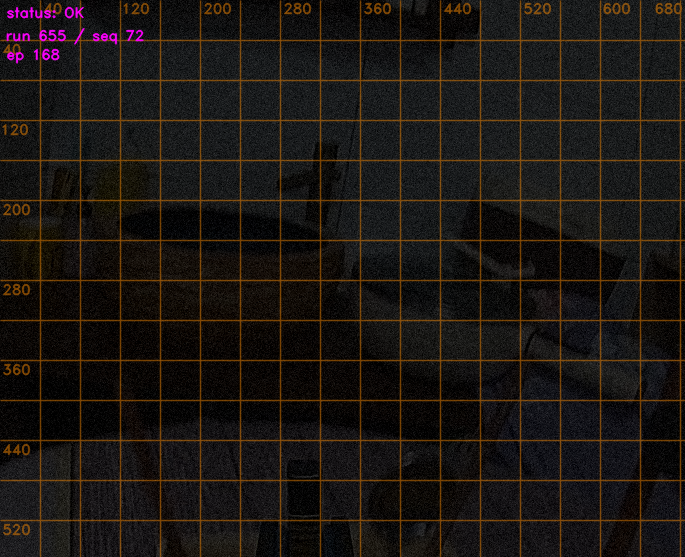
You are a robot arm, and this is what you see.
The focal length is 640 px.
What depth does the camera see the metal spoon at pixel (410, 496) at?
I'd estimate 29.2 cm.
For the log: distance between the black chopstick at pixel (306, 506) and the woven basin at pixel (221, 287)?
I get 72.8 cm.
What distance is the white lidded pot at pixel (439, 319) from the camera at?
Around 83.3 cm.
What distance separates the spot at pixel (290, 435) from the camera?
It's about 67.9 cm away.
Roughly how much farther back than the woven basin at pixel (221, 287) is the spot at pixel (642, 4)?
The spot at pixel (642, 4) is farther by 34.5 cm.
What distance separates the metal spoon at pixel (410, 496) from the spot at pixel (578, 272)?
Roughly 85.9 cm.
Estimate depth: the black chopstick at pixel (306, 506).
The depth is 11.5 cm.
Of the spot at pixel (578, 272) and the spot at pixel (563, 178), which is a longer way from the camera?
The farther one is the spot at pixel (563, 178).
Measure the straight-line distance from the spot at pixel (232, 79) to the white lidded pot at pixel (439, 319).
The distance is about 64.2 cm.
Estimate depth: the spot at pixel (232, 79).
It's roughly 116.9 cm from the lens.
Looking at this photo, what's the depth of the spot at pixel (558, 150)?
Depth: 124.7 cm.
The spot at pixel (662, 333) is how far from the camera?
It's about 133.2 cm away.
